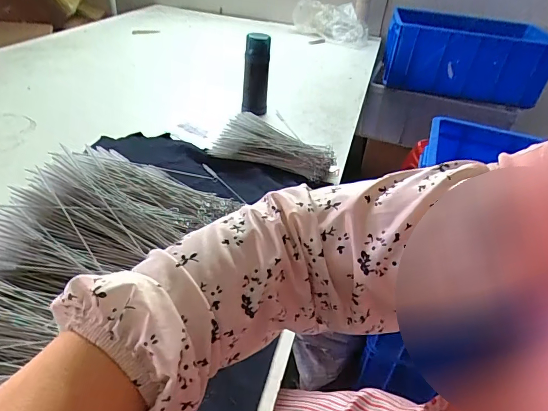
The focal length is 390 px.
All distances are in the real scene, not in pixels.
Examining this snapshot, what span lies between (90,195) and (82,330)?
0.362 meters

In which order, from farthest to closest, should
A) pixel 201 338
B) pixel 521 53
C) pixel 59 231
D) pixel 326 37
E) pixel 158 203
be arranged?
pixel 326 37
pixel 521 53
pixel 158 203
pixel 59 231
pixel 201 338

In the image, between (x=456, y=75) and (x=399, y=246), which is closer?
(x=399, y=246)

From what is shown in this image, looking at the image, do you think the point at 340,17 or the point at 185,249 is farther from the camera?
the point at 340,17

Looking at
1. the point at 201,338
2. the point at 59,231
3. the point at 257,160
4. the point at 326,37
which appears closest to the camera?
the point at 201,338

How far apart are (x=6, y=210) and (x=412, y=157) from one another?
135.8 centimetres

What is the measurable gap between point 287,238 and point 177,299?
72 mm

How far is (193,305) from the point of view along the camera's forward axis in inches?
8.04

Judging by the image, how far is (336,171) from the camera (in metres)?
0.864

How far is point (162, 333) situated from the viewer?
0.599 ft

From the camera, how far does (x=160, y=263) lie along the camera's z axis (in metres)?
0.213

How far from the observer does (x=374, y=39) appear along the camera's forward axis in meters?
1.654

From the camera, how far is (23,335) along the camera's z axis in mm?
391

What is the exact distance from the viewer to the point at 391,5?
5.450 feet

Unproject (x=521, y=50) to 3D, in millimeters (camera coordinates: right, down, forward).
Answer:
(861, -538, 1358)

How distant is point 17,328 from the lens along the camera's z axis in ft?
1.299

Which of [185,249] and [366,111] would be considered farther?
[366,111]

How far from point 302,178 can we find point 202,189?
0.225 m

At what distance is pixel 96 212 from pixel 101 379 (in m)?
0.365

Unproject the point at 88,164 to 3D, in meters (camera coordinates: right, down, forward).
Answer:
(-0.268, -0.059, 0.564)

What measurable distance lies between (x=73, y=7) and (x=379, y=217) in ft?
8.558

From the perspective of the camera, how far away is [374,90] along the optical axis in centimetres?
148.1

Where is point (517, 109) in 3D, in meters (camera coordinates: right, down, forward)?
(0.887, -0.352, 1.424)
